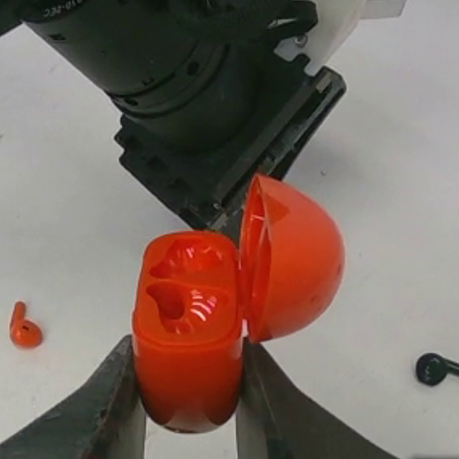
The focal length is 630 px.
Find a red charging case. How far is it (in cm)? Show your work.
Position in the image: (204, 288)
Edges: (140, 386), (307, 198)
Apparent span = sqrt((307 - 140)^2 + (386 - 198)^2) = 251 px
Real span ≈ 4.7 cm
Depth = focal length * real span / apparent span = 630 * 4.7 / 251 = 11.8 cm
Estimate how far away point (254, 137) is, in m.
0.28
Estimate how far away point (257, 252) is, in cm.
11.7
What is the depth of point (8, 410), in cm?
31.9
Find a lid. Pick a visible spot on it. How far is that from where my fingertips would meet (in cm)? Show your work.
Where the fingertips would meet: pixel (192, 351), depth ≈ 14.9 cm
Lid: pixel (289, 241), depth ≈ 10.7 cm
Ahead = object depth - fingertip depth = 10.7 - 14.9 = -4.2 cm
Right of the fingertips ≈ 1.7 cm
Down from the fingertips ≈ -2.4 cm
Straight-line distance = sqrt(ahead^2 + right^2 + down^2) = sqrt((-4.2)^2 + 1.7^2 + (-2.4)^2) = 5.1 cm
